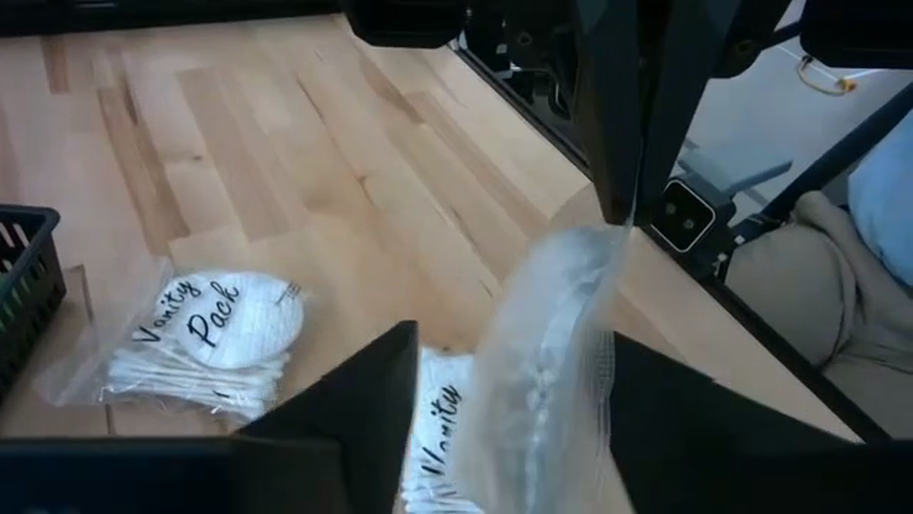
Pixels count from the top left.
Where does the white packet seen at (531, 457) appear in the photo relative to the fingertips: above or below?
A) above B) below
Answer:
B)
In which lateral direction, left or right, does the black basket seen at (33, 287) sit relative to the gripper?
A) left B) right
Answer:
A)
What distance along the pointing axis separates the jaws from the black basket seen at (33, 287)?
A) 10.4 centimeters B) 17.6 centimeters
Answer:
A)
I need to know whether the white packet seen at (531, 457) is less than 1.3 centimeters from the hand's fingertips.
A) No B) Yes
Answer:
A)
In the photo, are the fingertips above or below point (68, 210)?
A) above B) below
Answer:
B)
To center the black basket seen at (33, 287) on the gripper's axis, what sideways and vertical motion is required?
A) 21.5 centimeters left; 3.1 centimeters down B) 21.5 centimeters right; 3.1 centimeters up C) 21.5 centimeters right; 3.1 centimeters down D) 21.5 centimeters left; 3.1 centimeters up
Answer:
A)
